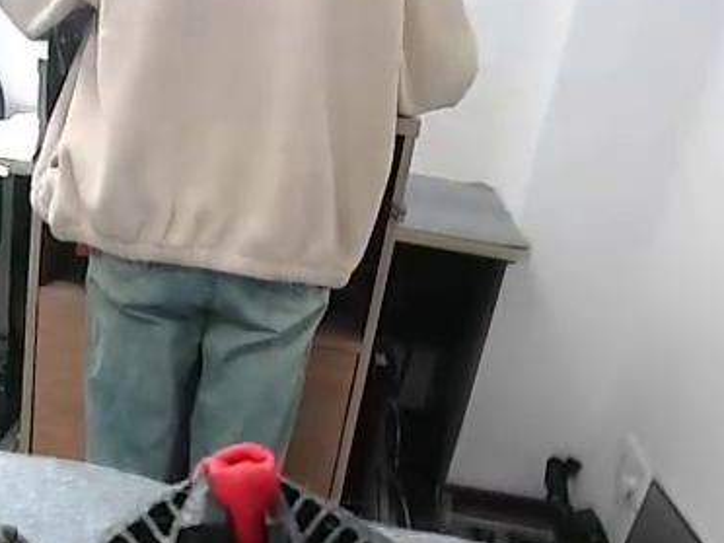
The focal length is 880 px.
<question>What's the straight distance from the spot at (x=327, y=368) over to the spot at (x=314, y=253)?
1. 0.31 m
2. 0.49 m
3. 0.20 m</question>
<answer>1</answer>
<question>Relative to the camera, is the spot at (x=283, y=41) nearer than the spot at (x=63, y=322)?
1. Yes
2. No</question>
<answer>1</answer>
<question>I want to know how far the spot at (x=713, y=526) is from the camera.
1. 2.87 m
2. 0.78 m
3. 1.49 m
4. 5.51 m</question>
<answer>3</answer>
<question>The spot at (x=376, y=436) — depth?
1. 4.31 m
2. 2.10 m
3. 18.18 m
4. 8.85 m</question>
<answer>2</answer>
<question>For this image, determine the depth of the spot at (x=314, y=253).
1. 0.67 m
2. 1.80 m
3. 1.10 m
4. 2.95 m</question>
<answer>3</answer>
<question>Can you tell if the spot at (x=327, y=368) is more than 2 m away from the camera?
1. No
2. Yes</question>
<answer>1</answer>
